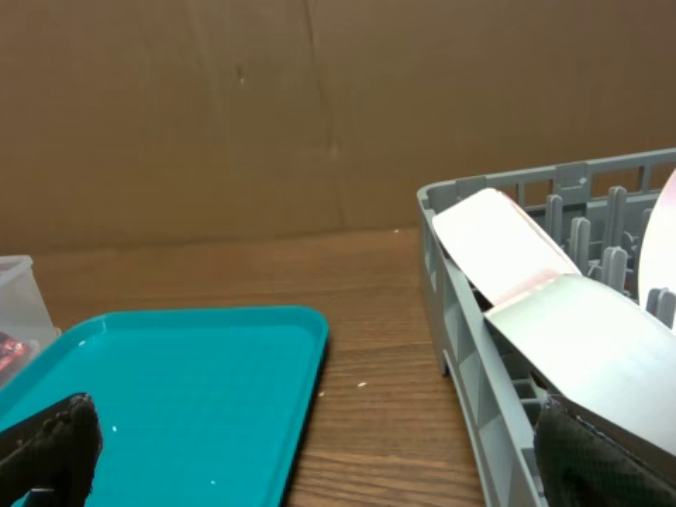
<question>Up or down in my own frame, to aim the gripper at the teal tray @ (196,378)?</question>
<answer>Down</answer>
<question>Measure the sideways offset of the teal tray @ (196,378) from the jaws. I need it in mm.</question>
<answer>108 mm left</answer>
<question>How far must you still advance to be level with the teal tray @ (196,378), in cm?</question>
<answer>Approximately 25.0 cm</answer>
